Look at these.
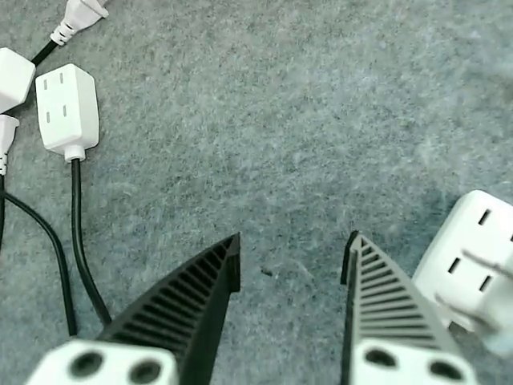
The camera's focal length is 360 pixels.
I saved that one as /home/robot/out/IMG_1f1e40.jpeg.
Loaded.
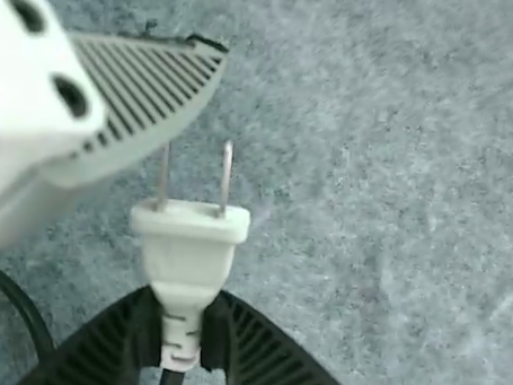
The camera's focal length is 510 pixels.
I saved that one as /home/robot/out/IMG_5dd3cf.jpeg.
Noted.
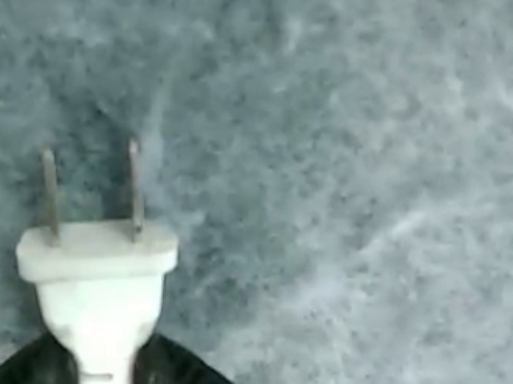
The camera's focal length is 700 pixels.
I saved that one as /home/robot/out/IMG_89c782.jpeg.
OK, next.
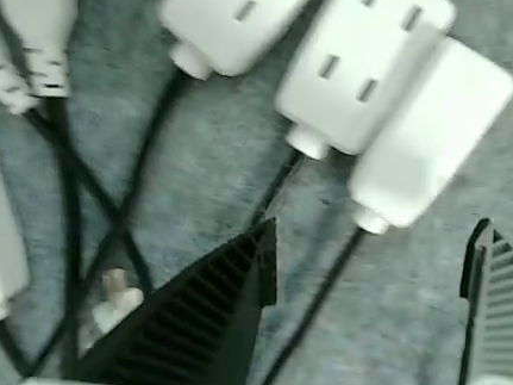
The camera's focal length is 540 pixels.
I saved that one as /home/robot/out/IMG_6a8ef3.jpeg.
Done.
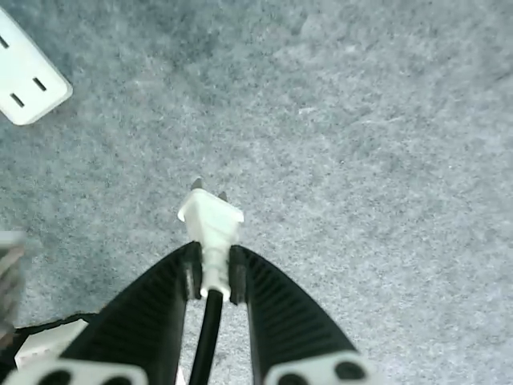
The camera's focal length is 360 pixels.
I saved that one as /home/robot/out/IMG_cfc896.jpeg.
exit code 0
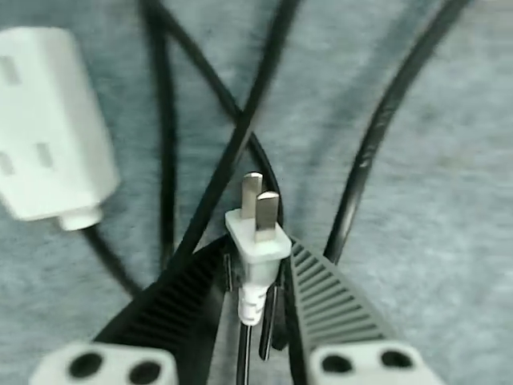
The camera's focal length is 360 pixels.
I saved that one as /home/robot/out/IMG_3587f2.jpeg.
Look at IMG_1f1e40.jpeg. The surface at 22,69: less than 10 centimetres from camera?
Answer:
No.
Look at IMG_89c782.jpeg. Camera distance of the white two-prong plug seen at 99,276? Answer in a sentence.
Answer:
The scene depth at the white two-prong plug seen at 99,276 is 11.5 centimetres.
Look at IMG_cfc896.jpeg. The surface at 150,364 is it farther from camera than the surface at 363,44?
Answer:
No.
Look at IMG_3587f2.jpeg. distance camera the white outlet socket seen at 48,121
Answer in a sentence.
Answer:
The white outlet socket seen at 48,121 is at a depth of 9.3 centimetres.
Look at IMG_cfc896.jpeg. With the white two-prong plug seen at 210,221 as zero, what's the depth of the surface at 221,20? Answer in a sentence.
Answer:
With the white two-prong plug seen at 210,221 set to zero depth, the surface at 221,20 sits at 3.2 centimetres.
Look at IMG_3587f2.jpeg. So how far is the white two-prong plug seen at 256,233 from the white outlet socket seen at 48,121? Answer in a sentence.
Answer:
Between the white two-prong plug seen at 256,233 and the white outlet socket seen at 48,121, the distance is 6.2 centimetres.
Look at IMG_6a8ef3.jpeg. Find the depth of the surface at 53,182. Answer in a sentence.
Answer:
The range from the camera to the surface at 53,182 is 18.7 centimetres.
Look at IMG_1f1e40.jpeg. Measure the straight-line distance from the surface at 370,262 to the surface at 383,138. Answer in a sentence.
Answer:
In the real scene, the surface at 370,262 and the surface at 383,138 are separated by 8.8 centimetres, point to point.
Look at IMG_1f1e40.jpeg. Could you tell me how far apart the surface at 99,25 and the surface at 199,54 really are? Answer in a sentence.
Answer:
In the real scene, the surface at 99,25 and the surface at 199,54 are separated by 7.6 centimetres, point to point.
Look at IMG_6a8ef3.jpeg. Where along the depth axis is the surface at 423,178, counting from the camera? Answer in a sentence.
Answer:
The surface at 423,178 is at a depth of 13.2 centimetres.
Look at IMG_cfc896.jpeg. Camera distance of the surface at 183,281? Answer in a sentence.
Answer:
Judging by eye, the surface at 183,281 is 11.1 centimetres from the camera.
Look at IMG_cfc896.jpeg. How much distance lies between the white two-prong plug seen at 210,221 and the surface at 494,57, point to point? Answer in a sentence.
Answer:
The direct distance between the white two-prong plug seen at 210,221 and the surface at 494,57 works out to 15.5 centimetres.
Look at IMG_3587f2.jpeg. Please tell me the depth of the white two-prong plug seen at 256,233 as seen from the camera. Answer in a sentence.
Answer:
From where the picture was taken, the white two-prong plug seen at 256,233 is about 10.7 centimetres away.
